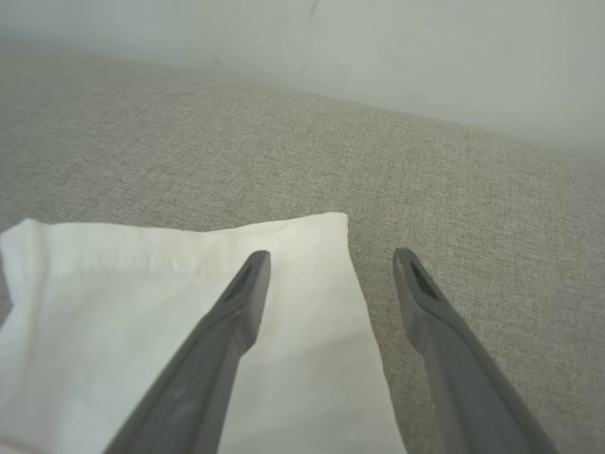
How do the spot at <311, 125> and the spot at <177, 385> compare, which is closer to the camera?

the spot at <177, 385>

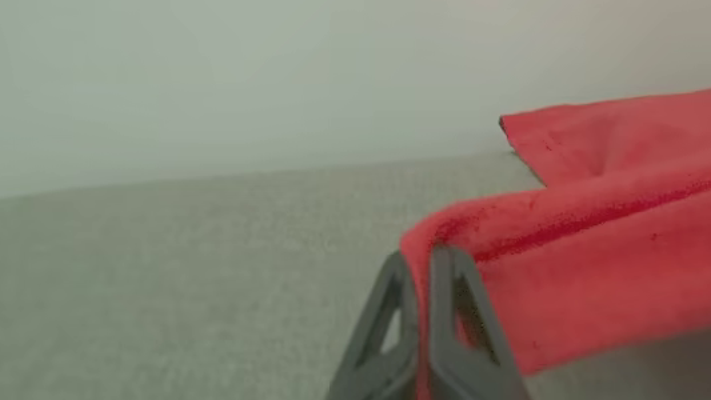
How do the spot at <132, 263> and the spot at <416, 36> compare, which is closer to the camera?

the spot at <132, 263>

